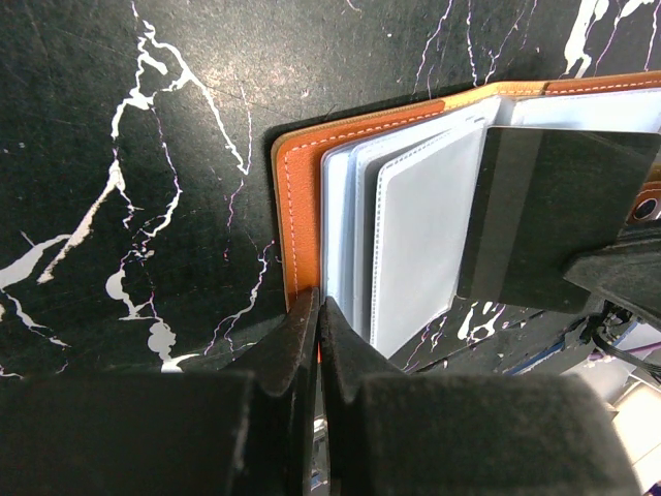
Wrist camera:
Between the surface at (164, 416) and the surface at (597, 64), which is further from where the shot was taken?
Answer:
The surface at (597, 64) lies farther out.
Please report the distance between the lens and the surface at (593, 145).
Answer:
About 13.2 cm from the camera.
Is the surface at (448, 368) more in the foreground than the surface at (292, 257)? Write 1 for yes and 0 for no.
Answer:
0
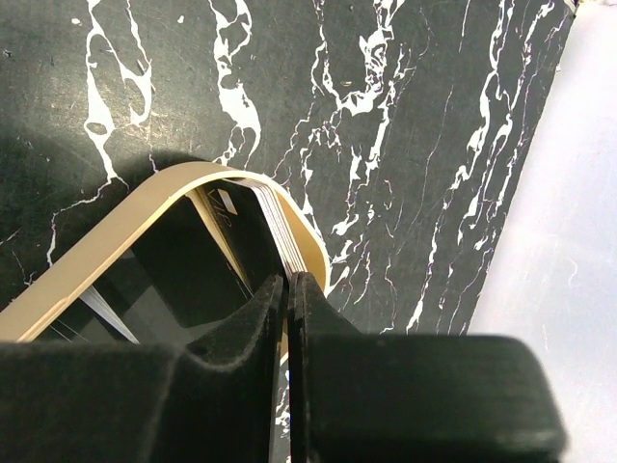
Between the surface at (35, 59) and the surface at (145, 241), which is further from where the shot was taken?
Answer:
The surface at (145, 241) lies farther out.
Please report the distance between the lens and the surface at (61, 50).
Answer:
About 13.6 cm from the camera.
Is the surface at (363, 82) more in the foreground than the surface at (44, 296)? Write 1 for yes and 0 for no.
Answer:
0
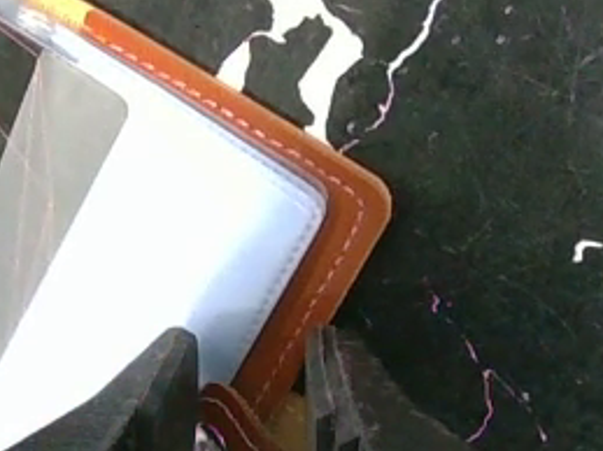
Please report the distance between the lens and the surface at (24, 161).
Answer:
About 15.3 cm from the camera.
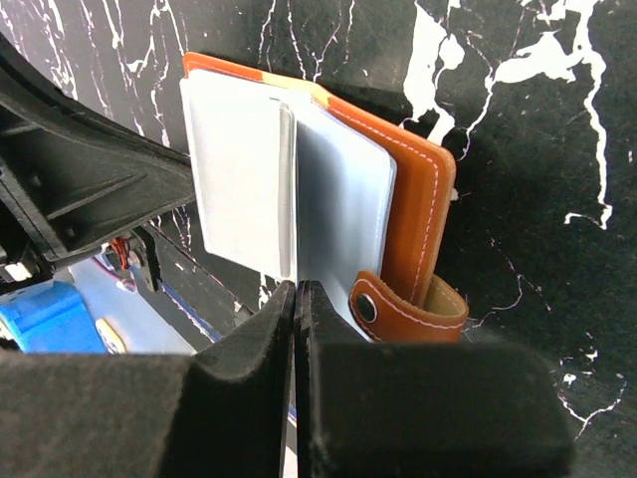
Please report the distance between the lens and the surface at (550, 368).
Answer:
About 13.3 cm from the camera.
